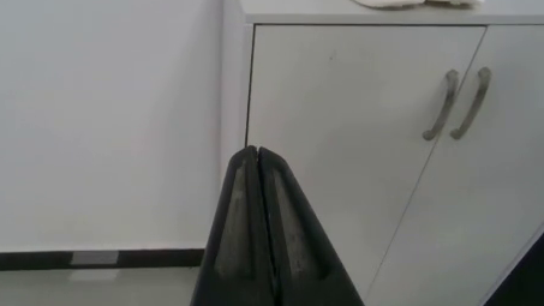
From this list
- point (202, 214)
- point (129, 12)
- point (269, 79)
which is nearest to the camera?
point (269, 79)

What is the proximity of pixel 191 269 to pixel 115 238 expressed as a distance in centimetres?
16.0

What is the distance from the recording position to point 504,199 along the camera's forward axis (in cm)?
44.1

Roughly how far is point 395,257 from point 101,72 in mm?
426

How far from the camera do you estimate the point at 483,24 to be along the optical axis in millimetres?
307

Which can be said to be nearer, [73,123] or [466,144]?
[466,144]

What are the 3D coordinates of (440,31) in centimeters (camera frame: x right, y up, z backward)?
(11.9, 8.6, -30.2)

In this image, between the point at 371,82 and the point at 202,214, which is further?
the point at 202,214

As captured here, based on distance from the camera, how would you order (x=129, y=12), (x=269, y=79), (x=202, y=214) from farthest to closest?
(x=202, y=214)
(x=129, y=12)
(x=269, y=79)

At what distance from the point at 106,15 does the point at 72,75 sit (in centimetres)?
9.3

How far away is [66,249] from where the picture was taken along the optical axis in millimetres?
678

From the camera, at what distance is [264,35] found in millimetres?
279

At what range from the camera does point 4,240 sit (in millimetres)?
643

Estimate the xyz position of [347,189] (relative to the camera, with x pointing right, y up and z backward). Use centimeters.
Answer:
(7.0, -3.5, -38.3)

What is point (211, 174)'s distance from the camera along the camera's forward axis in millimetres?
619

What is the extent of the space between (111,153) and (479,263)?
521 millimetres

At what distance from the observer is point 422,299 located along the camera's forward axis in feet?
1.830

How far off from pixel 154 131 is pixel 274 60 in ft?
1.023

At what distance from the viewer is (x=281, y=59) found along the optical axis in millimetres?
290

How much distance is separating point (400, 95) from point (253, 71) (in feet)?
0.399

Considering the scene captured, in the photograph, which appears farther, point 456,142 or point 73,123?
point 73,123

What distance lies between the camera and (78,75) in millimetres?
479

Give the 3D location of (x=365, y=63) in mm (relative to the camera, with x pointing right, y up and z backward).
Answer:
(68, 66, -306)
